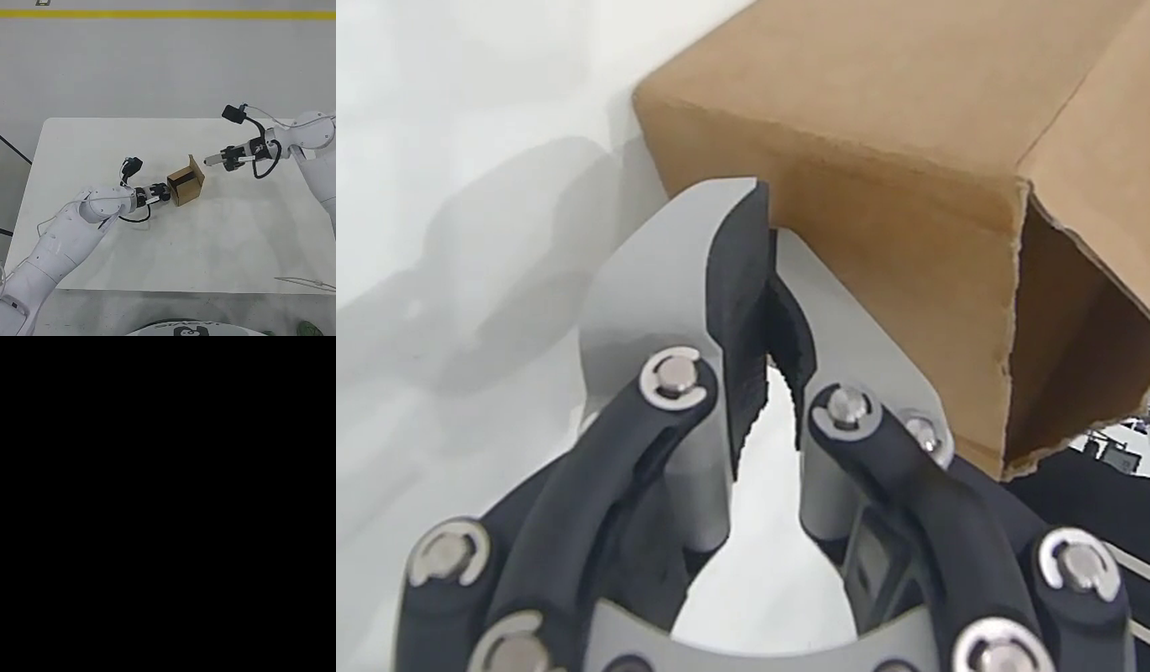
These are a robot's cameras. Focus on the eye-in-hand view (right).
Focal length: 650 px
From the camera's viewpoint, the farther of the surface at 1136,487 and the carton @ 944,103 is the surface at 1136,487.
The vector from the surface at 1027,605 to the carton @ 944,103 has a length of 6.9cm.
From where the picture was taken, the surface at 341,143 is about 9.0cm away.
